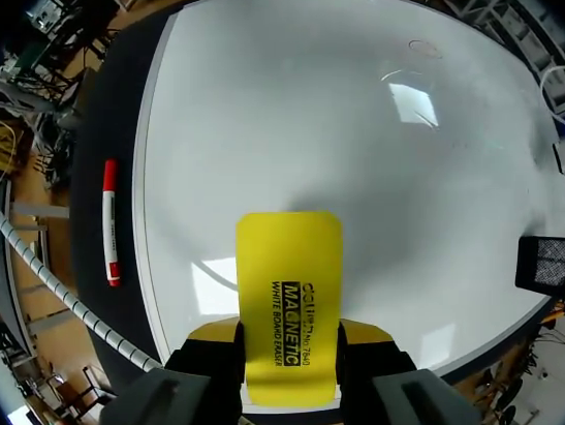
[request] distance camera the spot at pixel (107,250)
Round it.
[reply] Roughly 18 cm.
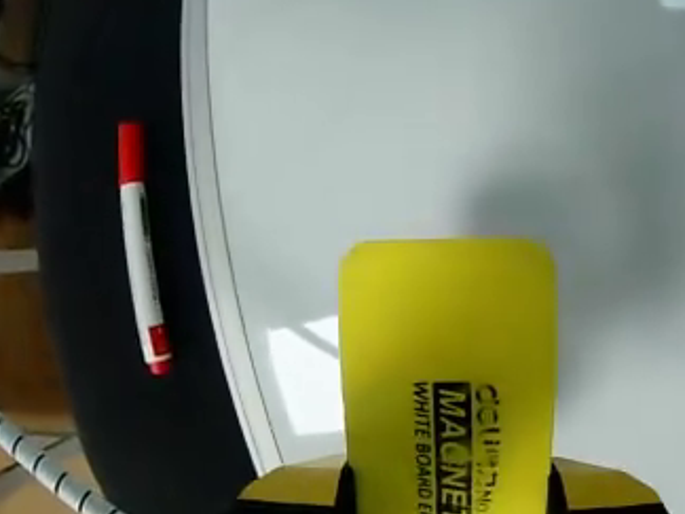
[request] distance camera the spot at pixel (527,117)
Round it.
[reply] Roughly 18 cm.
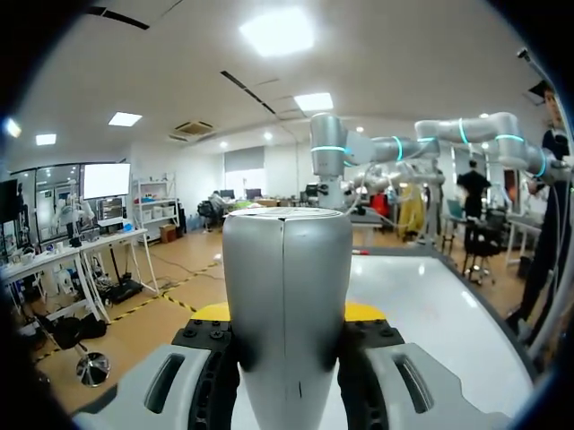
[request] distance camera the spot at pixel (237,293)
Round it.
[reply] Roughly 7 cm.
